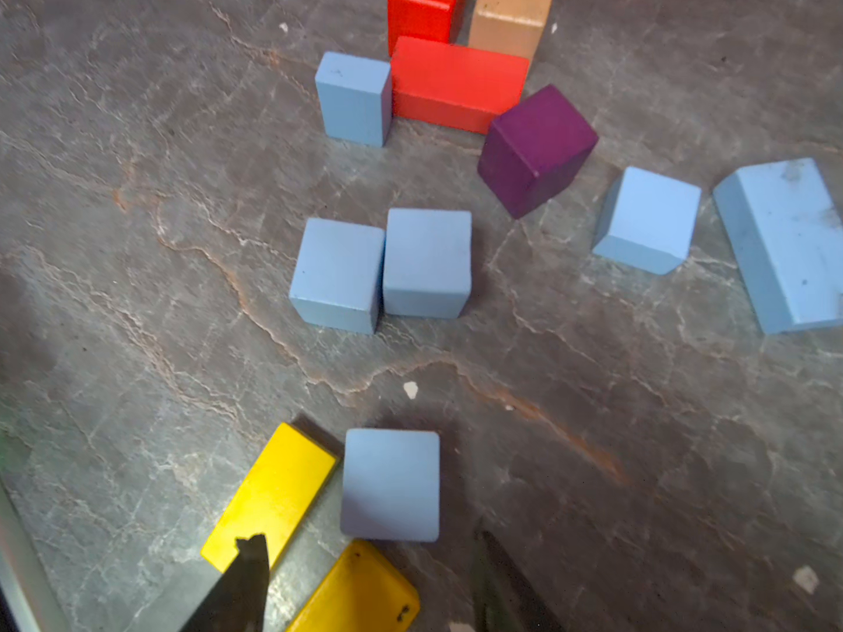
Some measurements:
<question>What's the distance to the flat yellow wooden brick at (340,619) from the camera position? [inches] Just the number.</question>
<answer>4.9</answer>
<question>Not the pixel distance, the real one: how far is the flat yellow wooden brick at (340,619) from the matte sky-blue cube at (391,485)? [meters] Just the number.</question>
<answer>0.045</answer>
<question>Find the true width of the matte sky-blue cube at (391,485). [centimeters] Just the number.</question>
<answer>3.0</answer>
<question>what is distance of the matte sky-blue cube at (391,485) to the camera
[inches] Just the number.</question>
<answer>4.7</answer>
